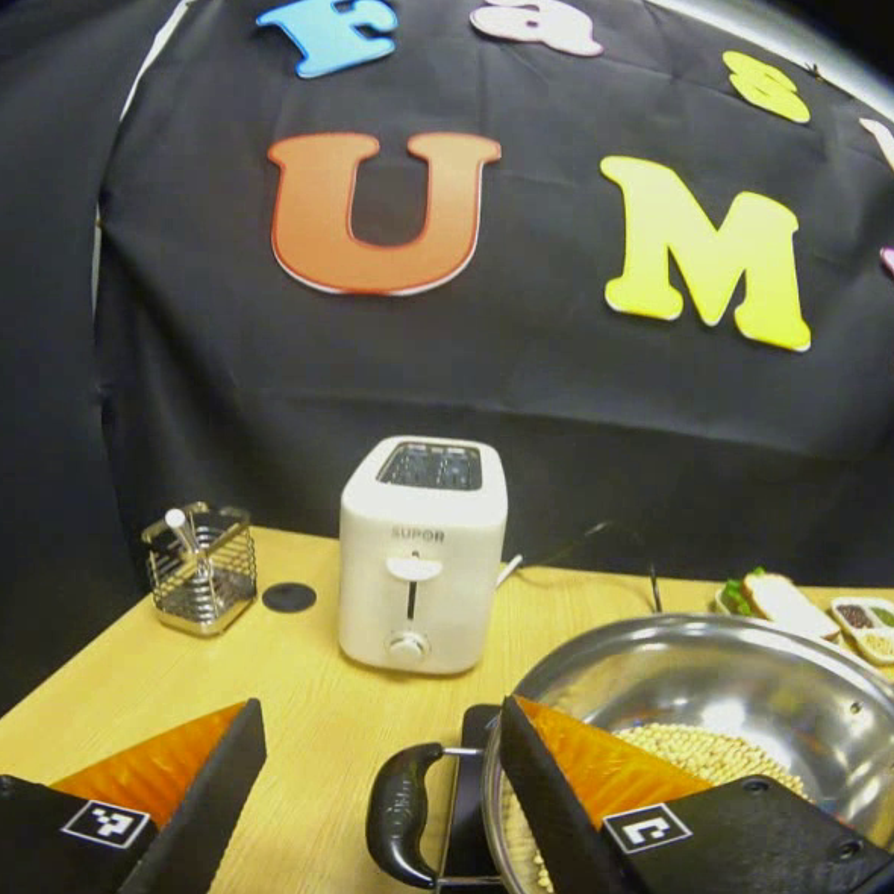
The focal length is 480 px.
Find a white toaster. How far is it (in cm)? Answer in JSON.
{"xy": [426, 502], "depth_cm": 30.0}
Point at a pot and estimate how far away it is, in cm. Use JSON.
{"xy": [723, 673], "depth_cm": 25.1}
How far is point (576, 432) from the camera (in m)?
0.571
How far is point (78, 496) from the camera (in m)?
0.562
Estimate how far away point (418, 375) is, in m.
0.569
